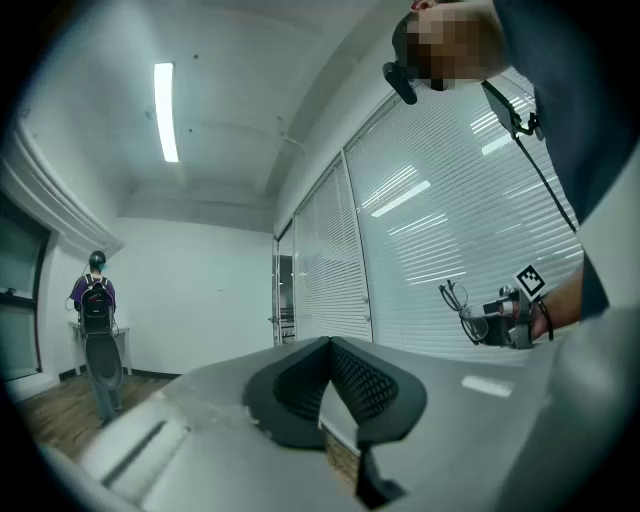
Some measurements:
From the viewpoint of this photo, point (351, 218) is 0.989 m away.
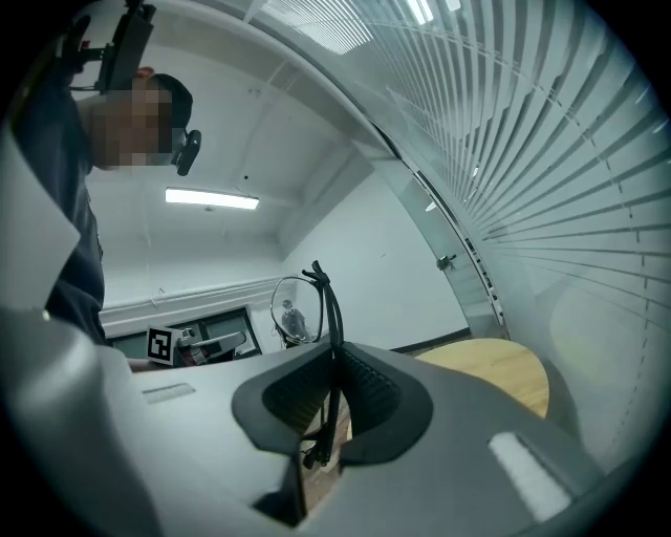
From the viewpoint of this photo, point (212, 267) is 2.441 m away.
